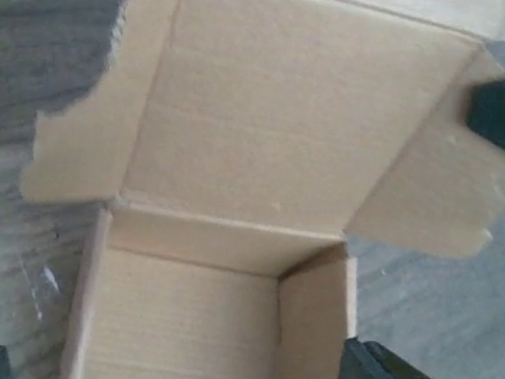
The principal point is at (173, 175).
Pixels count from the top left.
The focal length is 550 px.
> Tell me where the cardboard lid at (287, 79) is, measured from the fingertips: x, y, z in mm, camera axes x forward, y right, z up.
(86, 37, 66)
